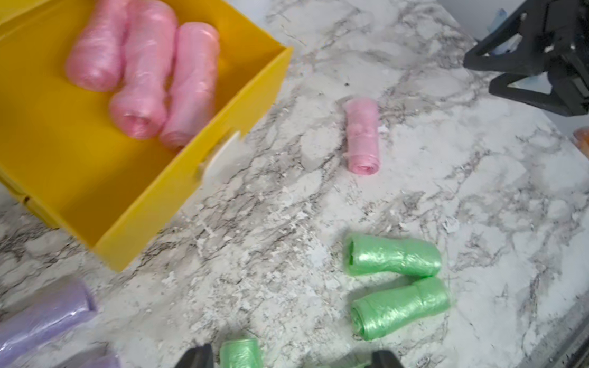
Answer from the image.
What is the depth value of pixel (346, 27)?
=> Pixel (346, 27) sits about 23.3 inches away.
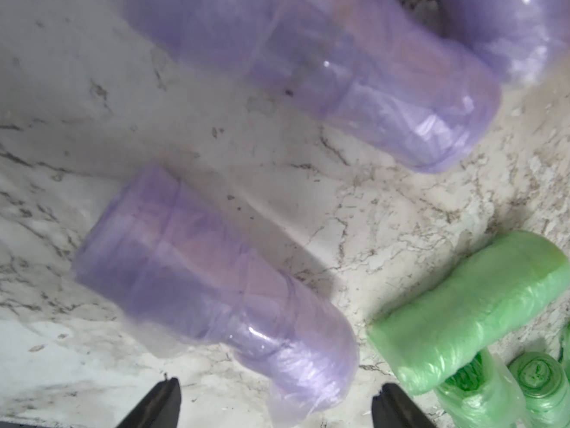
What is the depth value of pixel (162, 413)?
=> Pixel (162, 413) sits about 3.2 inches away.
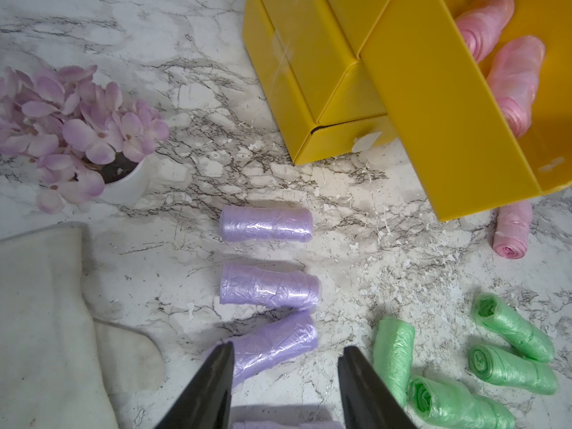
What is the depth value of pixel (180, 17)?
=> Pixel (180, 17) sits about 13.5 inches away.
